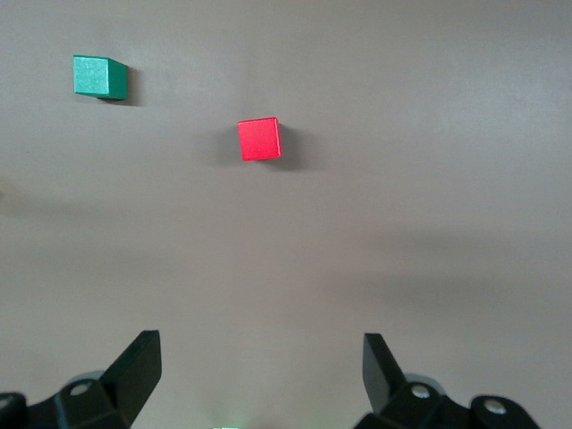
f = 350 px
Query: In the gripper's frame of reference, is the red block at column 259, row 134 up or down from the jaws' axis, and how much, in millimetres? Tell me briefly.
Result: You'd move 130 mm up.
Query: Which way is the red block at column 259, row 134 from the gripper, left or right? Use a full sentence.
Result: To reach the red block at column 259, row 134, the hand has to go left.
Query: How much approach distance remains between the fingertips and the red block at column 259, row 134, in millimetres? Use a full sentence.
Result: Ignoring sideways offset, the red block at column 259, row 134 is ahead of the fingertips along the gripper's axis by 292 mm.
